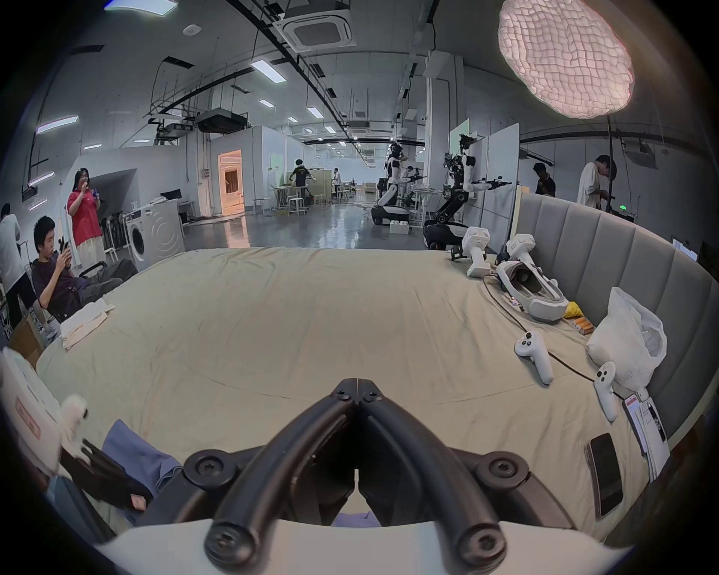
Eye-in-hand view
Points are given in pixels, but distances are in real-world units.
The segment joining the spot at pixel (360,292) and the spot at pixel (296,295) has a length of 0.179 m.
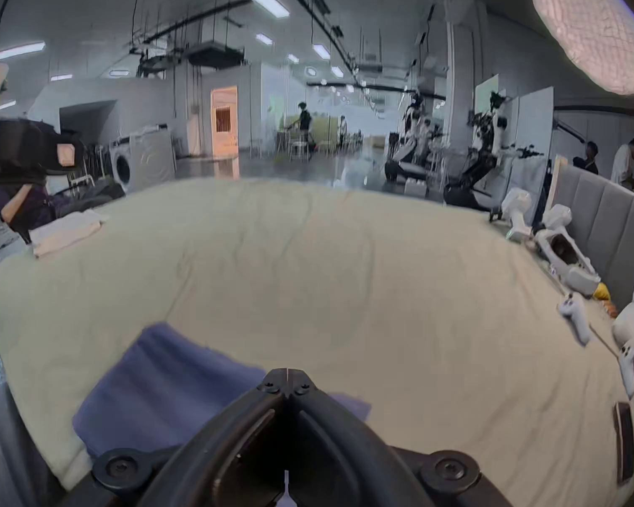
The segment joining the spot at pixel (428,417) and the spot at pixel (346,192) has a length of 0.840 m.
